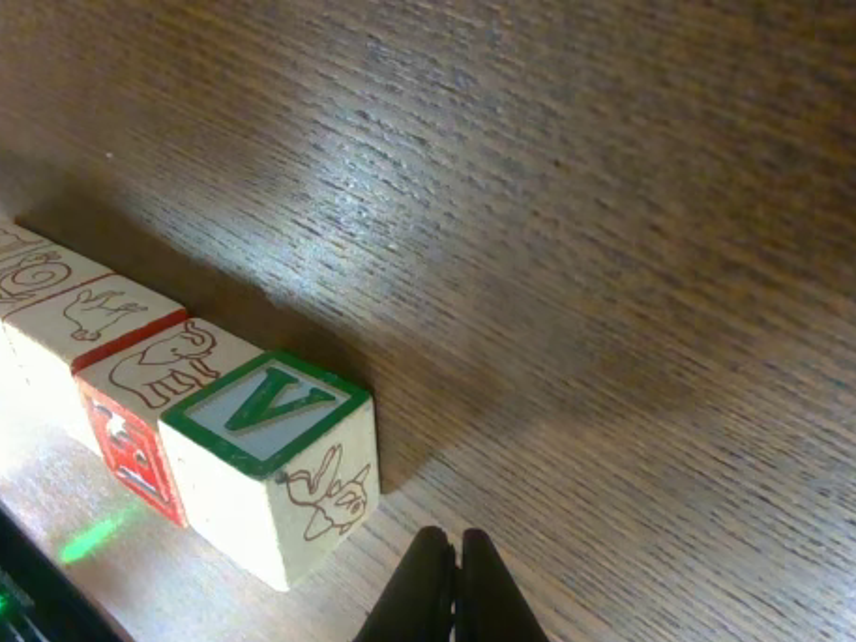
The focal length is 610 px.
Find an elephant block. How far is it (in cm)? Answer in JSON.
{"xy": [132, 384], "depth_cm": 12.3}
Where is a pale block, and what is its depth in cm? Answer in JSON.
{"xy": [270, 437], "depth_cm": 10.7}
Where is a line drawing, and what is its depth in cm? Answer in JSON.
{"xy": [336, 496], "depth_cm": 11.7}
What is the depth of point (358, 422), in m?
0.116
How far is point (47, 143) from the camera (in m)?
0.153
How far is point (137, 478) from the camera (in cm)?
13.2
